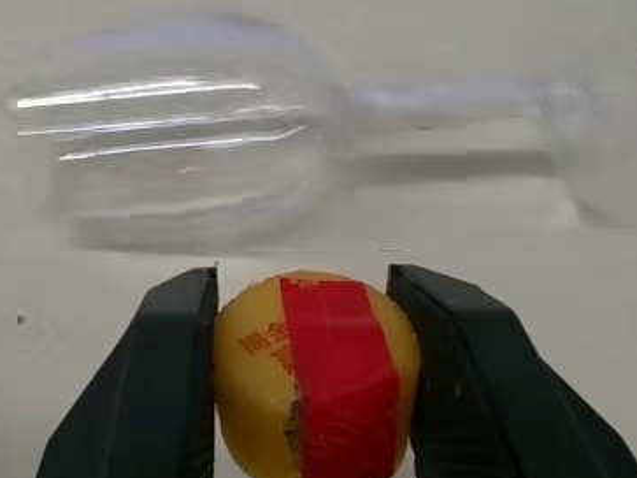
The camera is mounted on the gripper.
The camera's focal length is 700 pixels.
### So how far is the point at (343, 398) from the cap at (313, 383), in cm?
0.3 cm

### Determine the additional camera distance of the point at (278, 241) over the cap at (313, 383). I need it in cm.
16.3 cm

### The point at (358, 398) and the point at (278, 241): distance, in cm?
16.4 cm

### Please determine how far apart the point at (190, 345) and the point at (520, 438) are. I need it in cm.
3.3 cm

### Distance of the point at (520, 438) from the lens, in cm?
6.6 cm

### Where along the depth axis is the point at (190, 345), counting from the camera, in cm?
7.2 cm

